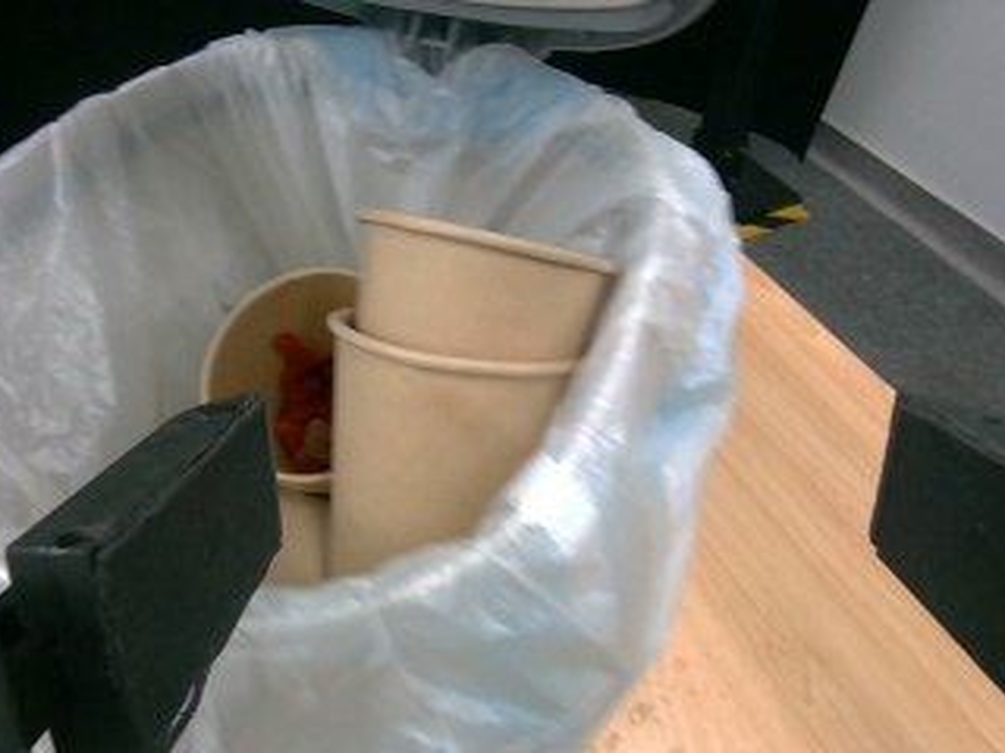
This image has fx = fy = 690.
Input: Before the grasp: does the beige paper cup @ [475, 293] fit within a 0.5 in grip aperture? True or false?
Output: false
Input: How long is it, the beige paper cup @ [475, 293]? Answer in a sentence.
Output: The estimated length of the beige paper cup @ [475, 293] is 2.3 in.
